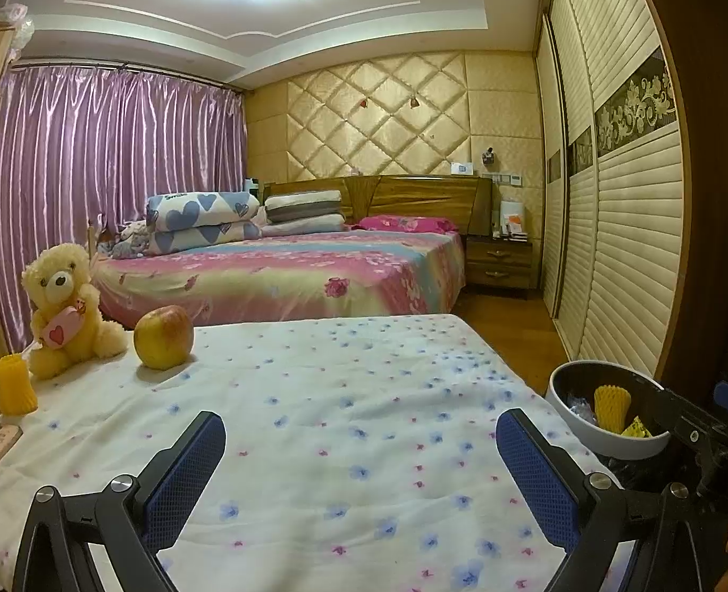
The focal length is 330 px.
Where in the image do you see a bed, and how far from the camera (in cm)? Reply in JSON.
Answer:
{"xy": [303, 273], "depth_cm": 96.3}

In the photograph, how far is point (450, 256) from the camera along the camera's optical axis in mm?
1933

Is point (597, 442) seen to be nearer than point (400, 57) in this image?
Yes

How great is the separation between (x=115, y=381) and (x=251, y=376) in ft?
0.716

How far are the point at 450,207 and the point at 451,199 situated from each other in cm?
7.6

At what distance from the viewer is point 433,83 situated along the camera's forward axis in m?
2.623

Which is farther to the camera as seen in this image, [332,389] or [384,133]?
[384,133]

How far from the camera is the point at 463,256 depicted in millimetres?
2583

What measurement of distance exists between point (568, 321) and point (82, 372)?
2019 mm

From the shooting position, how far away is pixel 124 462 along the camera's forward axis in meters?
0.231

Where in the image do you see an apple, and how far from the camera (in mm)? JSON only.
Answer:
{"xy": [164, 337], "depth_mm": 407}

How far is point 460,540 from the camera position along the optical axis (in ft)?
0.596

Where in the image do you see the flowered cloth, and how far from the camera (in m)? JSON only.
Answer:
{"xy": [357, 378], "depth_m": 0.391}

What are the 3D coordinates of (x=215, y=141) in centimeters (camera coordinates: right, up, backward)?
(-138.2, 147.0, -272.0)

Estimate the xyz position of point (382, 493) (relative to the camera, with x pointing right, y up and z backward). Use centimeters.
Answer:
(1.5, -15.4, -23.3)

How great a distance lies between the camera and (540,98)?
2.309m

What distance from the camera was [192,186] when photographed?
2518mm

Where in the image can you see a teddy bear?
(66,307)

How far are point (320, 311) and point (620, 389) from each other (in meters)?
0.724

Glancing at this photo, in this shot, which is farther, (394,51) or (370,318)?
(394,51)

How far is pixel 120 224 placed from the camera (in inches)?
73.79
